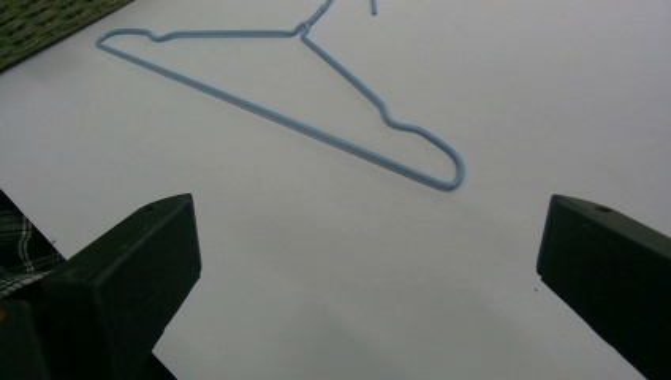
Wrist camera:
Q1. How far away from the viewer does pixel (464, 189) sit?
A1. 227 mm

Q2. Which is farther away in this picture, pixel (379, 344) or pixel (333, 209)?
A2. pixel (333, 209)

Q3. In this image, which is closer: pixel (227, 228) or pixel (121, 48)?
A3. pixel (227, 228)

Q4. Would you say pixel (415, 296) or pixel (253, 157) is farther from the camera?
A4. pixel (253, 157)

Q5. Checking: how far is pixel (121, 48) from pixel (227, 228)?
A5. 261 mm

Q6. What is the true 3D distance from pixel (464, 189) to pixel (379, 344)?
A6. 113 mm

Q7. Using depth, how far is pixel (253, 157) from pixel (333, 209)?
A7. 77 mm

